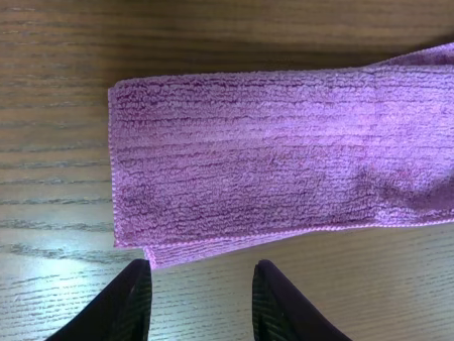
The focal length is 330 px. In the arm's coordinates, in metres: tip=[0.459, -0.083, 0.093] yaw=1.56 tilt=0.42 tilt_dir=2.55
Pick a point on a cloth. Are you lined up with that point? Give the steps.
Cloth: pixel (262, 157)
Going straight down, the gripper lands at: (159, 203)
Gap right in the picture ~ 0.060 m
Gap up in the picture ~ 0.025 m
Picture right, in the arm's axes = (cos(yaw), sin(yaw)) = (cos(1.56), sin(1.56)) = (0.011, 1.000)
Picture up, in the arm's axes = (-sin(yaw), cos(yaw)) = (-1.000, 0.011)
Move = gap right * picture right + gap up * picture up = 0.060 * (0.011, 1.000) + 0.025 * (-1.000, 0.011) = (-0.024, 0.060) m
New position = tip + move = (0.459, -0.083) + (-0.024, 0.060) = (0.435, -0.023) m
Length of the move = sqrt((-0.024)**2 + 0.060**2) = 0.065 m
Lined up (within 0.02 m)? 0.065 >= 0.02, so no
